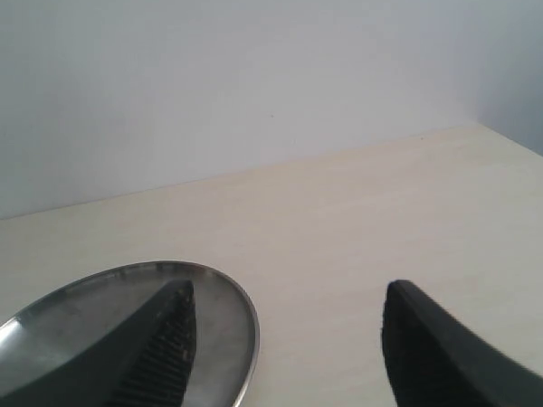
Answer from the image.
The gap between the jaw tips and the plate at (237, 307) is about 12.2 inches.
